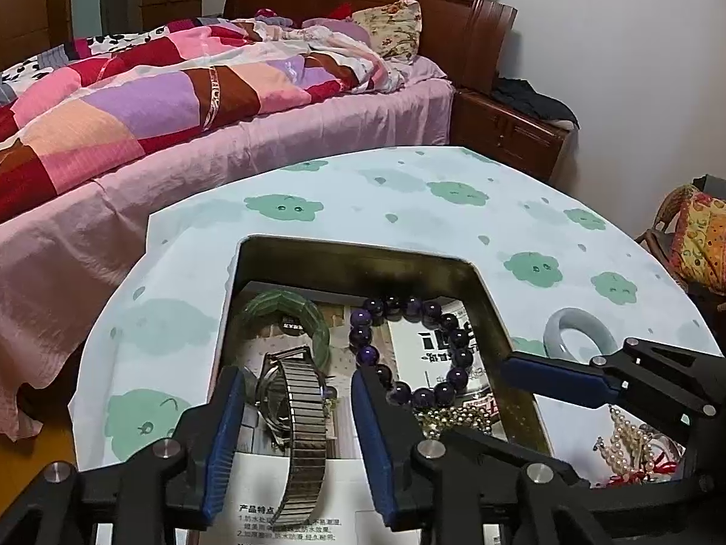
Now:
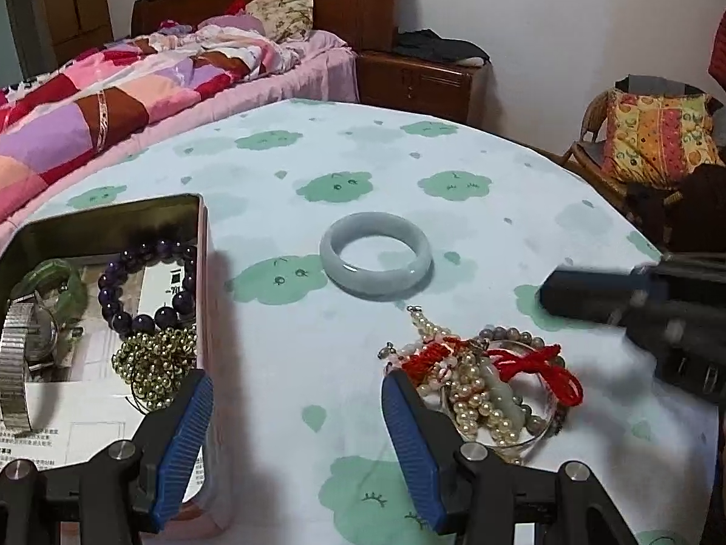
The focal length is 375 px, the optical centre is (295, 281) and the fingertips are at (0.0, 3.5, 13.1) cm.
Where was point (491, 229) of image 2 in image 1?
[641, 337]
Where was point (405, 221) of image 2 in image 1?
[598, 322]
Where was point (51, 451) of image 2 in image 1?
out of view
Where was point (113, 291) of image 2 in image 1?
[373, 351]
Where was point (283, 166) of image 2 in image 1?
[483, 231]
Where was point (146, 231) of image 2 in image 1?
[384, 278]
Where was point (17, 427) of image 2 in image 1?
[294, 517]
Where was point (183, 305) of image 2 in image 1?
[459, 382]
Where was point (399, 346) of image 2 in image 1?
[606, 440]
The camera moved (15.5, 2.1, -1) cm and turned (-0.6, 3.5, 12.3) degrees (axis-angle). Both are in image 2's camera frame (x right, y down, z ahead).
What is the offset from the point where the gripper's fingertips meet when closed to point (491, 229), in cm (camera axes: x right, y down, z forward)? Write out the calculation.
In image 1: (641, 337)
Lens distortion: too large to triangulate
Depth: about 25.7 cm
Right of the camera: about 15.0 cm
Down from the camera: about -4.0 cm
From the fingertips = (right, down, depth) - fingertips = (15.0, -4.0, 25.7) - (0.0, 3.5, 13.1) = (15.0, -7.5, 12.6) cm
Between the fingers? no
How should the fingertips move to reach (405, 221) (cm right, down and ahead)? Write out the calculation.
In image 1: (598, 322)
Lens distortion: too large to triangulate
Depth: about 25.0 cm
Right of the camera: about 7.6 cm
Down from the camera: about -4.1 cm
From the fingertips = (right, down, depth) - fingertips = (7.6, -4.1, 25.0) - (0.0, 3.5, 13.1) = (7.6, -7.6, 11.9) cm
Between the fingers? no
